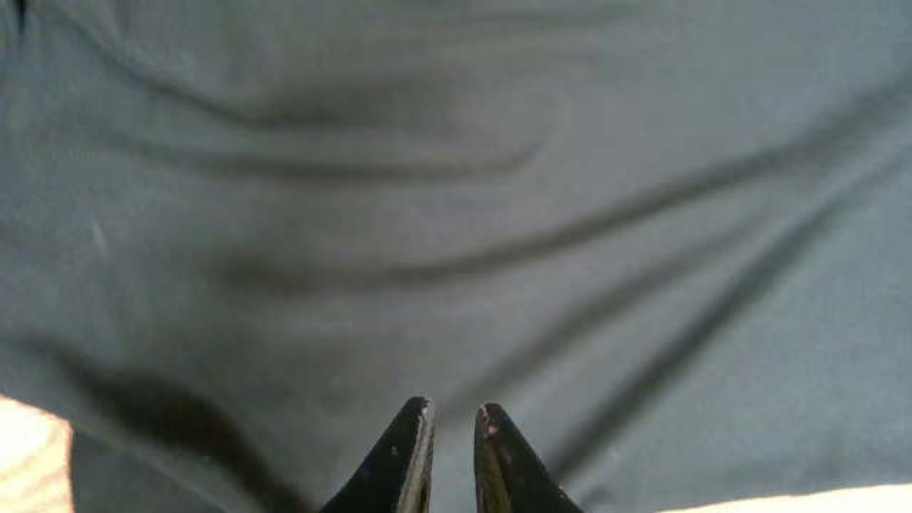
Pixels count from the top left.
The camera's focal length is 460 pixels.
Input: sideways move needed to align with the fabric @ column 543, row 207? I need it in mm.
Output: 39 mm right
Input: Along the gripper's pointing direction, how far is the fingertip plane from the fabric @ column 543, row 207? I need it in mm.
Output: 129 mm
